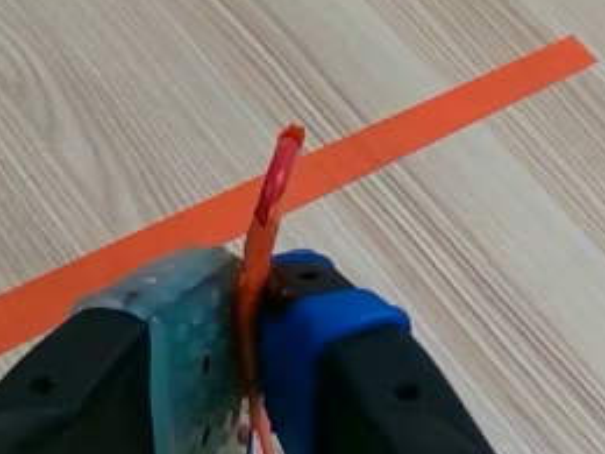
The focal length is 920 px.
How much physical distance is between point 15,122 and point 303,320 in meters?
0.27

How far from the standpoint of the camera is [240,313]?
0.416 ft

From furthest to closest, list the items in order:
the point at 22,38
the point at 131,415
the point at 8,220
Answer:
the point at 22,38
the point at 8,220
the point at 131,415

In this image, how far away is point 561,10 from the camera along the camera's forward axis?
0.46 meters

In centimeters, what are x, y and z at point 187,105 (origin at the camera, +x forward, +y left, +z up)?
(37.0, 4.6, 4.8)

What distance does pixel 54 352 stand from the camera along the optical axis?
97 mm

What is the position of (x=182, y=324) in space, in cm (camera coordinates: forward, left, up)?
(11.1, 1.4, -1.2)

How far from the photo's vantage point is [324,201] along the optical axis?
14.10 inches

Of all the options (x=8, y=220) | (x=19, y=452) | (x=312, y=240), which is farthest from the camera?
(x=312, y=240)

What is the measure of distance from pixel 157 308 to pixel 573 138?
1.107 ft

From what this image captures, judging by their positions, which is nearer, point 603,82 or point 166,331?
point 166,331

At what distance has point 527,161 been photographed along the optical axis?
0.40 meters

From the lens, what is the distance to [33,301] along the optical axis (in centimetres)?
30.6

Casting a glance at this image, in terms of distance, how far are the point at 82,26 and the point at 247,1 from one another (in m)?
0.07

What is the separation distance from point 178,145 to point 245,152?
0.03 m

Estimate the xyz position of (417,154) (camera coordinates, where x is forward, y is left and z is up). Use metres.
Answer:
(0.383, -0.048, 0.030)

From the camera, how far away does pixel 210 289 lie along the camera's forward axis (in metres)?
0.12

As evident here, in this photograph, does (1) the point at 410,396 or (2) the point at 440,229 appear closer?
(1) the point at 410,396

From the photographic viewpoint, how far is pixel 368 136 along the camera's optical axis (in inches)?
15.06

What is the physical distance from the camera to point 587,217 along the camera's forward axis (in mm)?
384

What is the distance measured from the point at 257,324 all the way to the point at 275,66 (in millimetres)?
279

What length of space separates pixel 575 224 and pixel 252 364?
0.28 m

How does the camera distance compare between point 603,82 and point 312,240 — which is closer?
point 312,240
